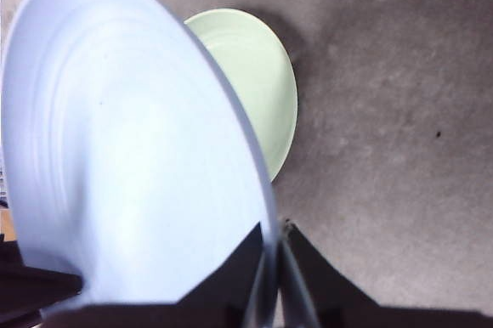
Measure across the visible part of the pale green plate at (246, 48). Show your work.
Real size ≈ 14.7 cm
Opposite edges: (220, 9), (292, 140)
Size in pixels = sqrt((292 - 220)^2 + (140 - 9)^2) = 149 px
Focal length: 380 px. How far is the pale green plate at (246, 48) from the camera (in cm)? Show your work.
Depth = focal length * real size / size in pixels = 380 * 14.7 / 149 = 37.5 cm
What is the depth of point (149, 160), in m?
0.173
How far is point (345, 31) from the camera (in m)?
0.333
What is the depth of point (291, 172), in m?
0.356
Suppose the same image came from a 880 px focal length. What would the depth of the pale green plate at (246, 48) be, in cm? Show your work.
Depth = focal length * real size / size in pixels = 880 * 14.7 / 149 = 86.8 cm
